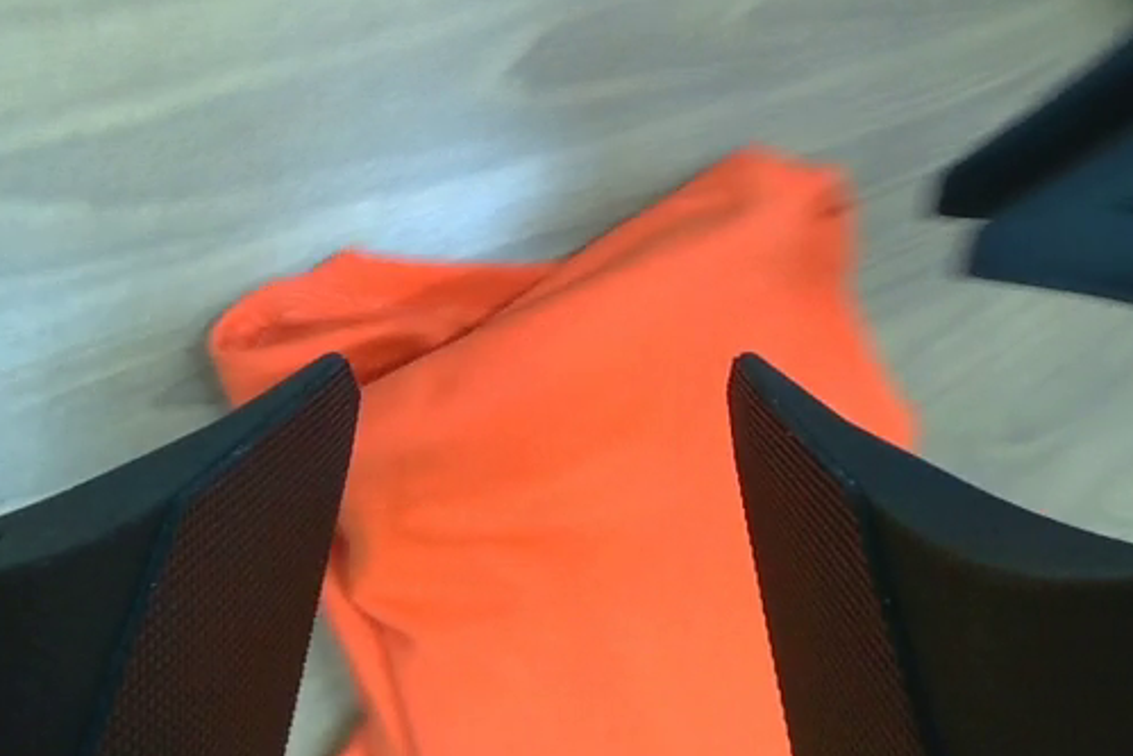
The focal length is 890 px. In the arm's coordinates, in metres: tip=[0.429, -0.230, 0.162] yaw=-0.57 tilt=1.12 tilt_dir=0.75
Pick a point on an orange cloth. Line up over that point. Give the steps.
Orange cloth: at (546, 616)
Where the gripper would land: (338, 391)
Offset right in the picture ≈ 0.075 m
Offset up in the picture ≈ -0.076 m
Picture right, in the arm's axes = (cos(yaw), sin(yaw)) = (cos(-0.57), sin(-0.57)) = (0.842, -0.540)
Picture up, in the arm's axes = (-sin(yaw), cos(yaw)) = (0.540, 0.842)
Move = offset right × picture right + offset up × picture up = 0.075 × (0.842, -0.540) + (-0.076) × (0.540, 0.842) = (0.022, -0.104) m
Goal = tip + move = (0.429, -0.230) + (0.022, -0.104) = (0.451, -0.334) m
Length of the move = √(0.022² + (-0.104)²) = 0.106 m
Lined up already (within 0.02 m)? 0.106 ≥ 0.02, so no
